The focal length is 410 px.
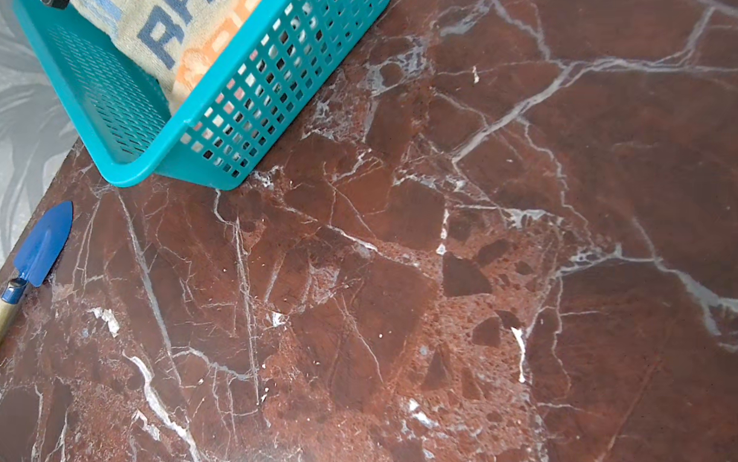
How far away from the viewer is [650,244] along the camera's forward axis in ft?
0.765

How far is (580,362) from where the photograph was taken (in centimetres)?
22.4

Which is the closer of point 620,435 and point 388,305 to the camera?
point 620,435

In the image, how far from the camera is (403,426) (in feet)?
0.775

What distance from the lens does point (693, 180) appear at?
23.8 centimetres

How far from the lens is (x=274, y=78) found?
27.7 centimetres

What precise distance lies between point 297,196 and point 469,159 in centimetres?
12.2

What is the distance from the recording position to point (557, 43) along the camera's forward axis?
28.6 cm

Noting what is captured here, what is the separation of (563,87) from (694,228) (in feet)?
0.324

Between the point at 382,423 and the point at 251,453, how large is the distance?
96 mm

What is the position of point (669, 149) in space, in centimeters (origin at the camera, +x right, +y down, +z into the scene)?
(14.7, -3.6, 24.6)

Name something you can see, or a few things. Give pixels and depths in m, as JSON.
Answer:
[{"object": "teal basket", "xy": [291, 70], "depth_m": 0.287}]

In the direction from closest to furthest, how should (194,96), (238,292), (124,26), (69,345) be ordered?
(194,96) → (238,292) → (124,26) → (69,345)

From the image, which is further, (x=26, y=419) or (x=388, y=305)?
(x=26, y=419)

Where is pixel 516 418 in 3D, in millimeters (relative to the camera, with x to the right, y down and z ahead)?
(74, 92, 222)

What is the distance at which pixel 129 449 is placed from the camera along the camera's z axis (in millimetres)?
289

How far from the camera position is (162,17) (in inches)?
12.82

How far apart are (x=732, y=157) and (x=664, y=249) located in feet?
0.163
